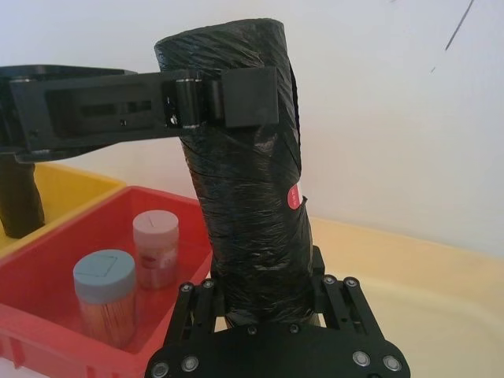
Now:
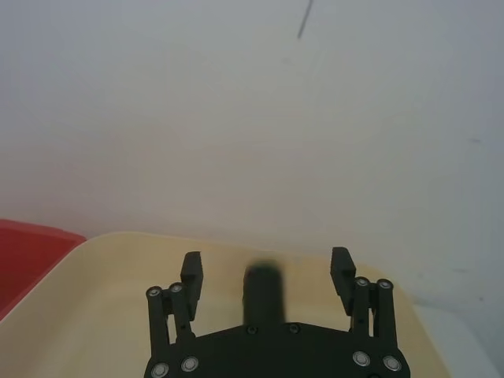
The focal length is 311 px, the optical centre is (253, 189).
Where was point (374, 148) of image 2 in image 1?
out of view
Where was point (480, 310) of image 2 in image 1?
out of view
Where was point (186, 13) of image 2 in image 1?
[357, 34]
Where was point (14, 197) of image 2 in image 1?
[167, 178]
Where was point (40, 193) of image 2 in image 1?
[189, 177]
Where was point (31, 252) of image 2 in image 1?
[192, 223]
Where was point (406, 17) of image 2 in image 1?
out of view
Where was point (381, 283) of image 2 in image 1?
on the gripper
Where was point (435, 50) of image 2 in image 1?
out of view
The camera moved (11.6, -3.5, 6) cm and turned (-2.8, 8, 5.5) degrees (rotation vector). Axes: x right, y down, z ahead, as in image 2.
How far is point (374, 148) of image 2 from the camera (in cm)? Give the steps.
In image 1: out of view, so can't triangulate
Depth ≈ 34.0 cm
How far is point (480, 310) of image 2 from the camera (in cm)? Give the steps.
In image 1: out of view, so can't triangulate
Depth ≈ 41.0 cm
